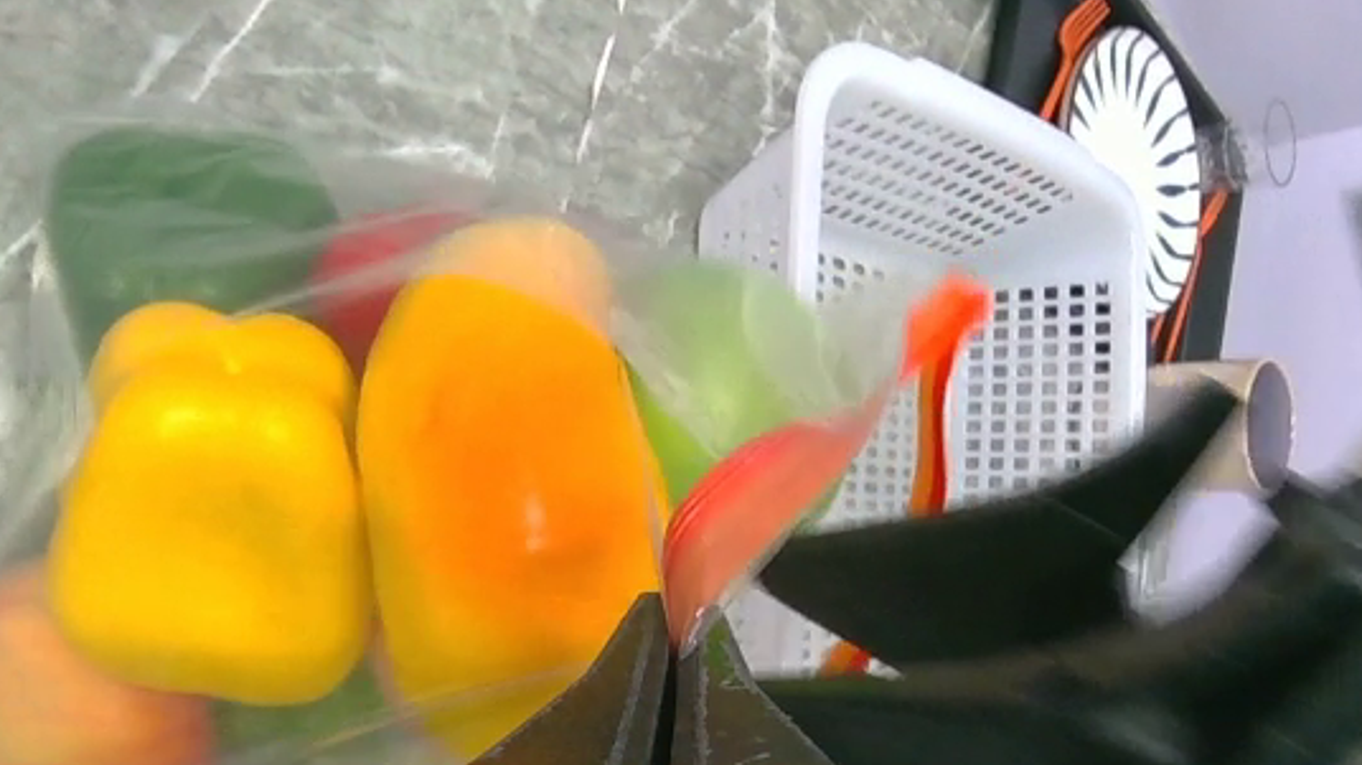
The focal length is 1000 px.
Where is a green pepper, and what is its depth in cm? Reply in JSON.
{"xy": [189, 217], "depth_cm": 31.3}
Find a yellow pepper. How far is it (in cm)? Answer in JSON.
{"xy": [207, 562], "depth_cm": 20.5}
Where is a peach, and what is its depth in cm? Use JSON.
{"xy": [72, 725], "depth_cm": 24.4}
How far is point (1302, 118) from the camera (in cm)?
83.3
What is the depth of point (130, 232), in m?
0.303
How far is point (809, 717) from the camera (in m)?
0.155
